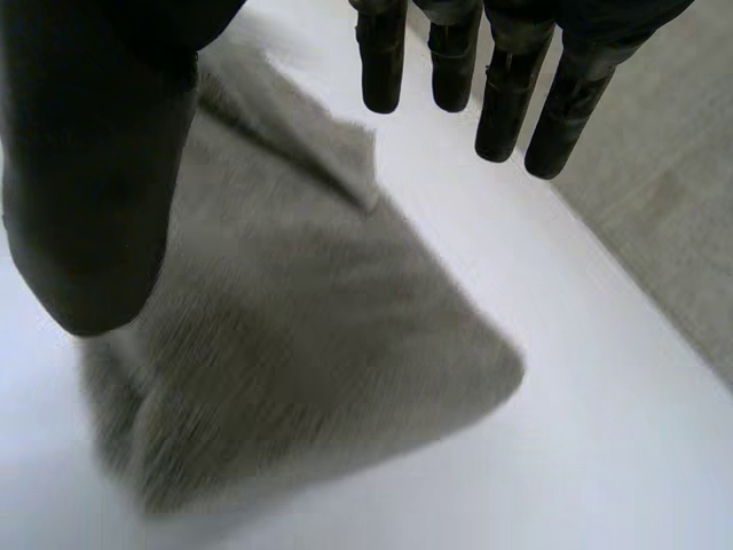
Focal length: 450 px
which is deeper the spot at <534, 517> or the spot at <546, 259>
Format: JSON
=> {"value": "spot at <546, 259>"}
Tell me the distance from the camera to the spot at <536, 435>. Give it in cm. Format: JSON
=> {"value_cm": 33.8}
Is the spot at <584, 195> less than 30 centimeters out from the lens? Format: JSON
=> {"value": false}
Estimate the true distance between the spot at <546, 259> and the spot at <534, 517>. Give it in cm. Format: JSON
=> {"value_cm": 29.1}
Would you say the spot at <643, 144> sits under 79 centimeters away from the camera? Format: JSON
=> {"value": true}
